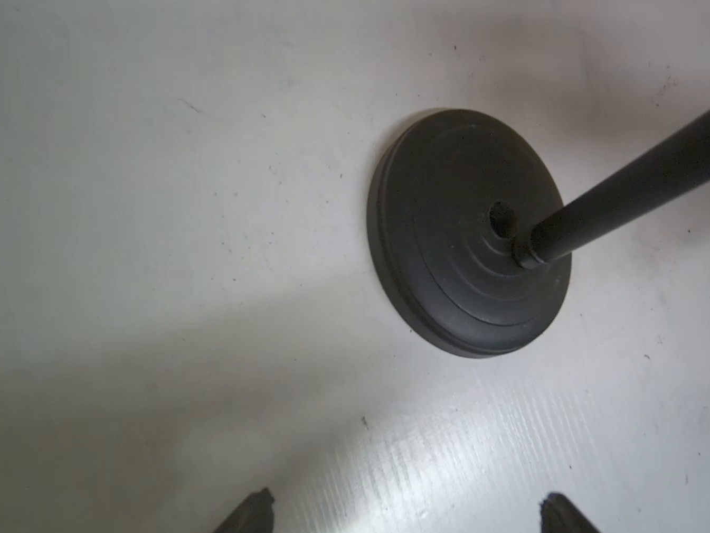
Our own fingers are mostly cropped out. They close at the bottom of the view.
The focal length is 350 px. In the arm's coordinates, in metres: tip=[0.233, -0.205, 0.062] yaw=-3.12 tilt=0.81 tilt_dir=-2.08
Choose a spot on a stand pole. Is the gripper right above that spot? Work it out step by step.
Stand pole: at (671, 159)
Where the gripper would land: (349, 475)
Gap right in the picture ≈ 0.061 m
Gap up in the picture ≈ 0.090 m
Picture right, in the arm's axes = (cos(yaw), sin(yaw)) = (cos(-3.12), sin(-3.12)) = (-1.000, -0.022)
Picture up, in the arm's axes = (-sin(yaw), cos(yaw)) = (0.022, -1.000)
Move = gap right * picture right + gap up * picture up = 0.061 * (-1.000, -0.022) + 0.090 * (0.022, -1.000) = (-0.059, -0.091) m
Target = tip + move = (0.233, -0.205) + (-0.059, -0.091) = (0.174, -0.296) m
Distance to move = sqrt((-0.059)^2 + (-0.091)^2) = 0.108 m
Lined up (within 0.02 m)? 0.108 >= 0.02, so no
